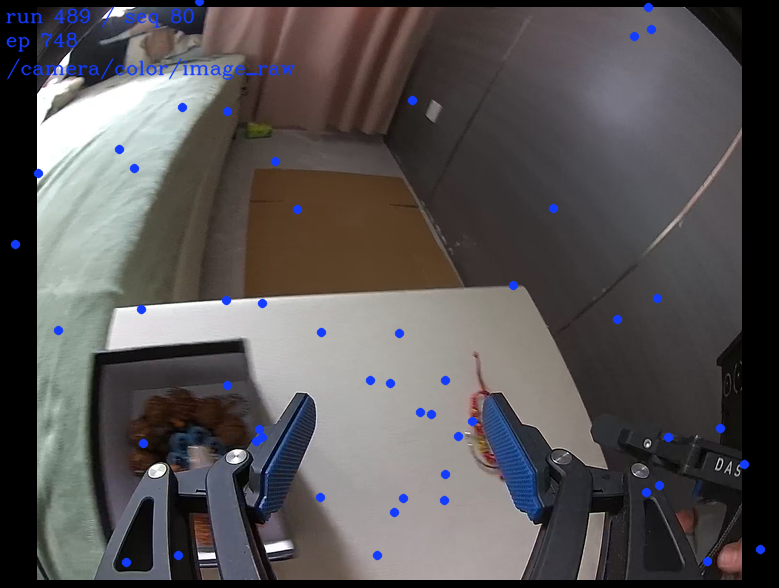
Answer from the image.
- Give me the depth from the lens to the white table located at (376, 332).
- ~9.5 in
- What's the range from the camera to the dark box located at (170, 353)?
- ~5.0 in
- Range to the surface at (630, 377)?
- ~17.7 in
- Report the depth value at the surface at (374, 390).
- ~8.3 in
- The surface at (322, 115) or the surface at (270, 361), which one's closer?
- the surface at (270, 361)
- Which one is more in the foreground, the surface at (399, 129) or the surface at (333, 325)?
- the surface at (333, 325)
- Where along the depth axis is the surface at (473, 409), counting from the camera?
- ~8.7 in
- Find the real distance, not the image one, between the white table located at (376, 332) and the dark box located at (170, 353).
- ~6.3 in
